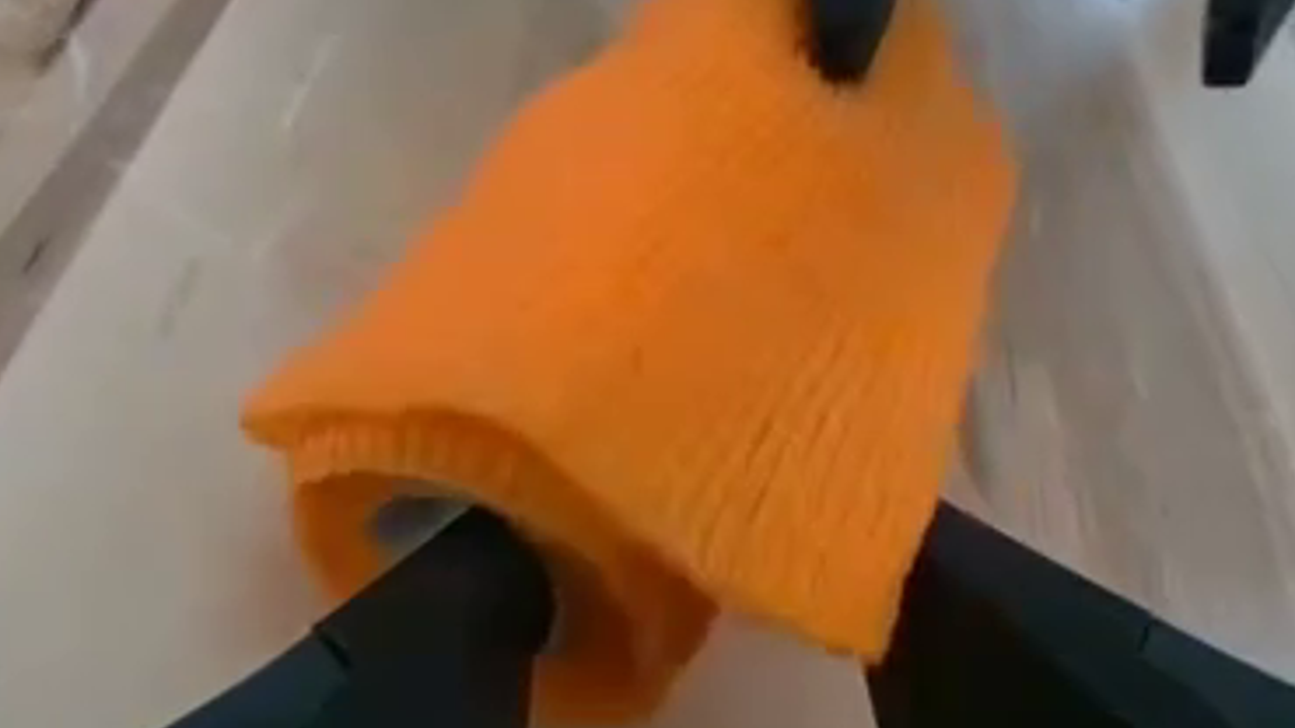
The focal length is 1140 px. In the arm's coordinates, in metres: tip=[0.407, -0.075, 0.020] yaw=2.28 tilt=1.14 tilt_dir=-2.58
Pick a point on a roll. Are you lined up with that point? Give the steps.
Roll: pixel (680, 369)
Going straight down, the gripper lands at: (687, 541)
Error right in the image ≈ -0.010 m
Error up in the image ≈ -0.002 m
Image right, in the arm's axes = (cos(yaw), sin(yaw)) = (cos(2.28), sin(2.28)) = (-0.651, 0.759)
Image up, in the arm's axes = (-sin(yaw), cos(yaw)) = (-0.759, -0.651)
Move = error right × image right + error up × image up = -0.010 × (-0.651, 0.759) + (-0.002) × (-0.759, -0.651) = (0.008, -0.006) m
Target = tip + move = (0.407, -0.075) + (0.008, -0.006) = (0.415, -0.081) m
Distance to move = √(0.008² + (-0.006)²) = 0.010 m
Lined up (within 0.02 m)? 0.010 < 0.02, so yes
